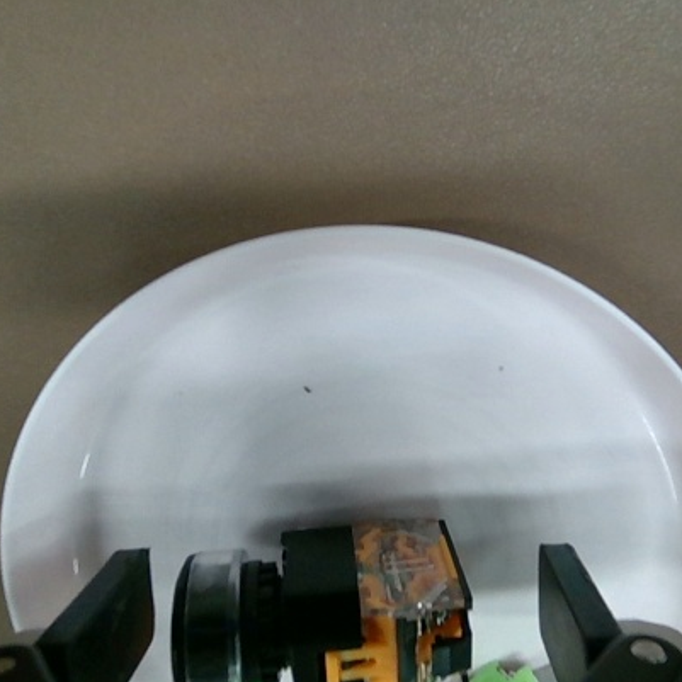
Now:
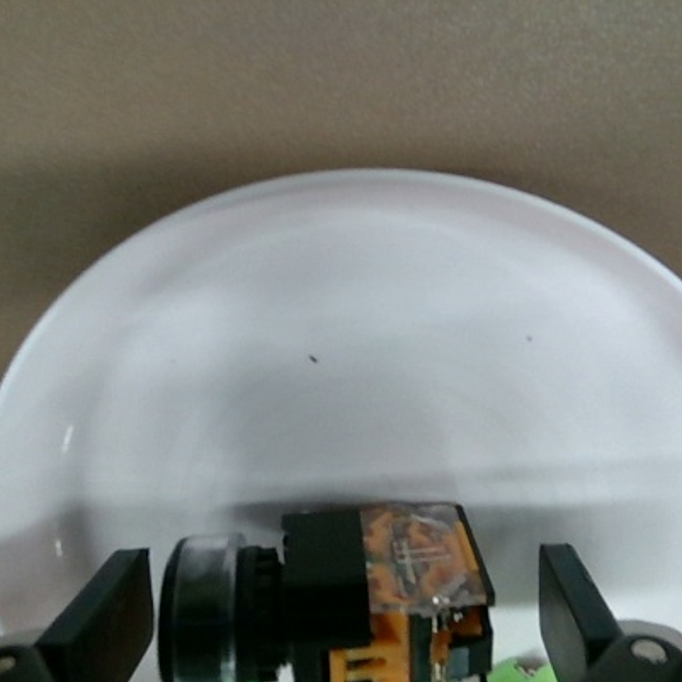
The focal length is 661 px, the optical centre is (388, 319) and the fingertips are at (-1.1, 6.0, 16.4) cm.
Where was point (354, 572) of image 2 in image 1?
[347, 582]
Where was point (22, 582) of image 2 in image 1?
[41, 580]
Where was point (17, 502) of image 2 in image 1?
[39, 509]
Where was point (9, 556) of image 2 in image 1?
[30, 557]
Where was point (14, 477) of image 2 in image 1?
[37, 490]
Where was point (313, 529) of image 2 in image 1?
[309, 544]
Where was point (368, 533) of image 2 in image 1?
[359, 546]
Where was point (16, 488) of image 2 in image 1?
[39, 499]
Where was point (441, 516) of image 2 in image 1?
[425, 531]
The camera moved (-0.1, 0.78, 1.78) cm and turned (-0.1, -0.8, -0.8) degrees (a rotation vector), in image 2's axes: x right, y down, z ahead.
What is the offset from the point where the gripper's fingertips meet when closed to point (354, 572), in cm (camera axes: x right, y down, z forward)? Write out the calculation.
In image 1: (347, 582)
Lens distortion: small
Without the rotation = (347, 582) rotated by (0.1, 0.8, 0.8) degrees = (353, 580)
Disparity in y = 580 - 572 = 8 px, too small to triangulate
Depth by eye ≈ 13.7 cm
Right of the camera = (x - centre x) × depth / focal length = (354 - 388) × 13.7 / 661 = -0.7 cm
Down from the camera = (y - centre y) × depth / focal length = (572 - 319) × 13.7 / 661 = 5.2 cm
Offset = (right, down, depth) - fingertips = (-0.7, 5.2, 13.7) - (-1.1, 6.0, 16.4) = (0.4, -0.8, -2.7) cm
Between the fingers? maybe
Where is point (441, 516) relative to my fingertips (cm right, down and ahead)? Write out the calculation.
In image 1: (425, 531)
Lens distortion: small, but there's too little parallax to triangulate reliably
Depth by eye ≈ 15.6 cm
Right of the camera = (x - centre x) × depth / focal length = (441 - 388) × 15.6 / 661 = 1.3 cm
Down from the camera = (y - centre y) × depth / focal length = (516 - 319) × 15.6 / 661 = 4.6 cm
Offset = (right, down, depth) - fingertips = (1.3, 4.6, 15.6) - (-1.1, 6.0, 16.4) = (2.4, -1.4, -0.8) cm
Between the fingers? maybe
